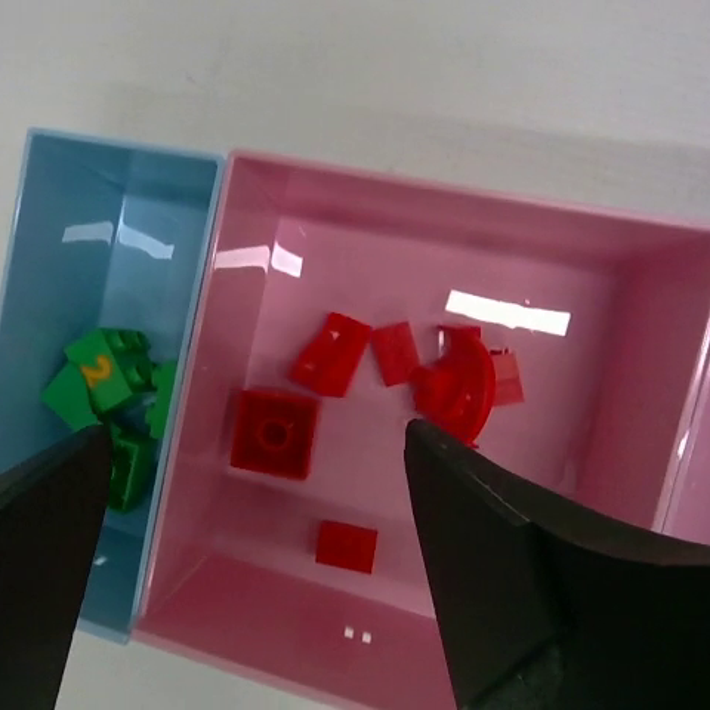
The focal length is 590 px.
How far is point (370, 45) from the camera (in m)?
0.248
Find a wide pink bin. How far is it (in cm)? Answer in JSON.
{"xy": [602, 302], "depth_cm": 22.7}
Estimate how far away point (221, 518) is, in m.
0.262
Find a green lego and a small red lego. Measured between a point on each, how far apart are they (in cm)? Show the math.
Green lego: pixel (65, 392), depth ≈ 23.9 cm
Small red lego: pixel (345, 546), depth ≈ 24.7 cm
Difference in the image plane ≈ 13.3 cm
Depth difference = 24.7 − 23.9 = 0.8 cm
Straight-line distance = √(difference in the image plane² + depth difference²) = √(13.3² + 0.8²) = 13.3 cm
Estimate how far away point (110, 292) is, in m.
0.270
